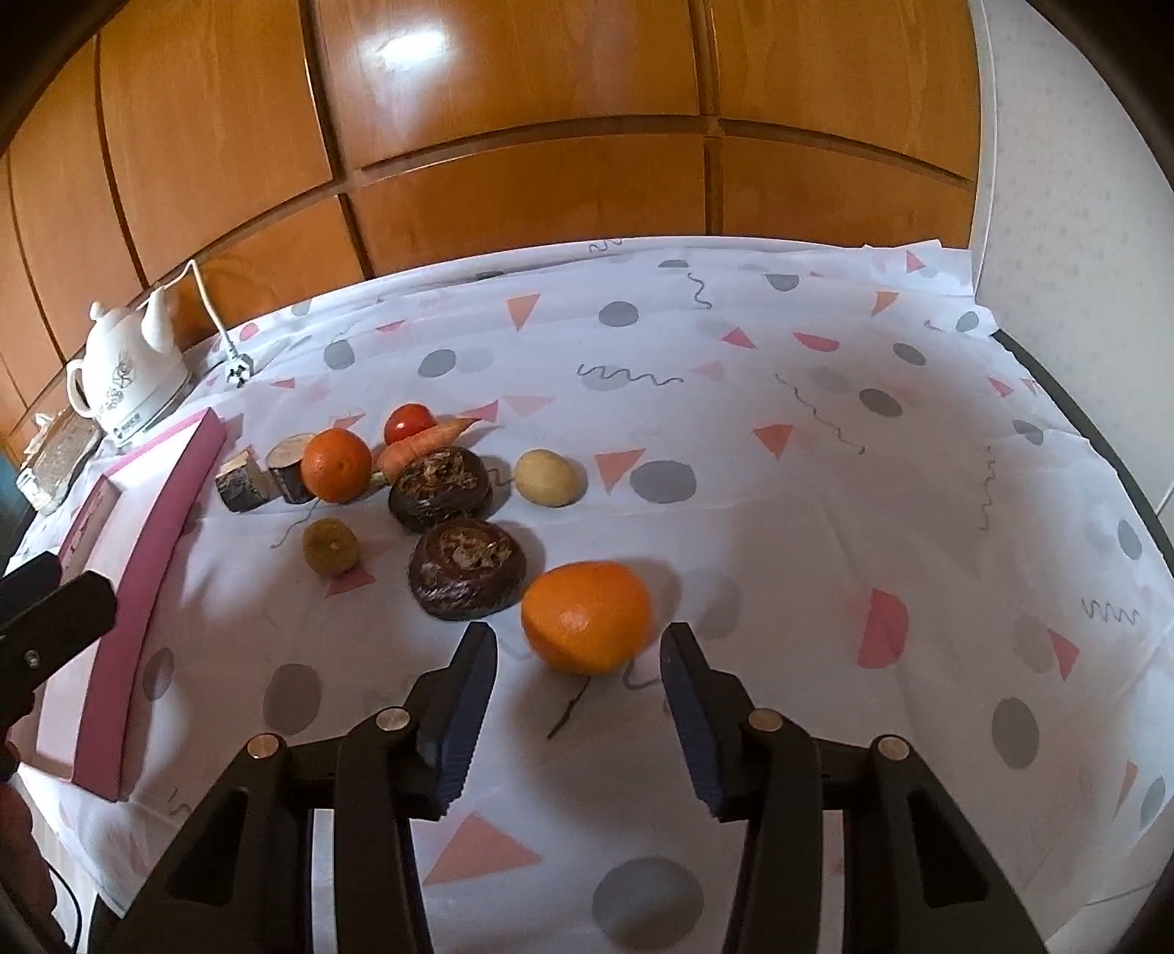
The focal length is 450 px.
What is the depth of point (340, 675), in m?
0.15
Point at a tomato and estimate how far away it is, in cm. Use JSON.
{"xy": [409, 419], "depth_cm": 22.7}
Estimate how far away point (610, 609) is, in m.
0.13
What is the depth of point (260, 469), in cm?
24.6
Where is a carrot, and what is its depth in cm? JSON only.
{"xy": [397, 455], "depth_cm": 21.3}
